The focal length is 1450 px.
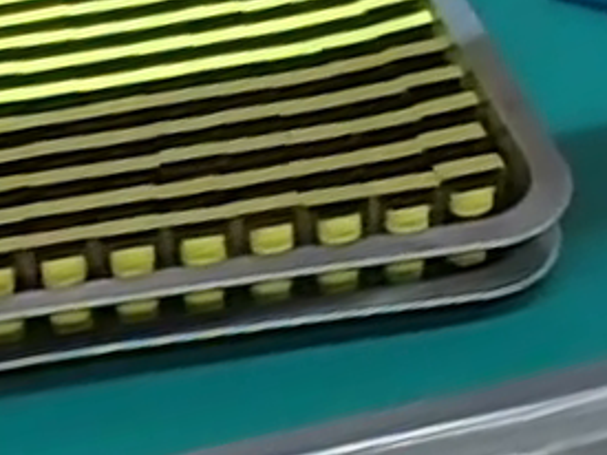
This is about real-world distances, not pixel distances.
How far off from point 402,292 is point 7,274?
145 millimetres

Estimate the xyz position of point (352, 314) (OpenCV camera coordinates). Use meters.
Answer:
(0.018, 0.032, 0.543)

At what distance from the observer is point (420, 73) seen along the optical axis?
576 mm

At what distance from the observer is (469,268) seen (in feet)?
1.786

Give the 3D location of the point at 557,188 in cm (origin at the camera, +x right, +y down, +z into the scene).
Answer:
(9.0, -1.4, 52.5)

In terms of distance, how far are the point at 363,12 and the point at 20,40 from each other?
0.148 meters

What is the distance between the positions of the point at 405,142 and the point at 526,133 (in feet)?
0.151

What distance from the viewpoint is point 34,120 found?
570 mm

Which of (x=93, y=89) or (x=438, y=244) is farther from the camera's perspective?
(x=93, y=89)

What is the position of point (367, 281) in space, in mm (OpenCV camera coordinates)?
(23, 20, 538)

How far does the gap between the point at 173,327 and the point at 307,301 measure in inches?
1.98

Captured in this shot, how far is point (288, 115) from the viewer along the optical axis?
0.561 metres

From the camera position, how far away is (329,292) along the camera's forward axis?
53.8 centimetres

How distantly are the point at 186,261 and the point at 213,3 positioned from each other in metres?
0.166

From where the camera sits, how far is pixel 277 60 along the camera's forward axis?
1.950ft

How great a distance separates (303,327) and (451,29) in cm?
14.6

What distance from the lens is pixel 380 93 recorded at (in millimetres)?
567

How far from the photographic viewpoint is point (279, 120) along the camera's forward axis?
557 mm

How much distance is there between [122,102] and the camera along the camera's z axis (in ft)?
1.892

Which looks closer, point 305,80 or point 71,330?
point 71,330
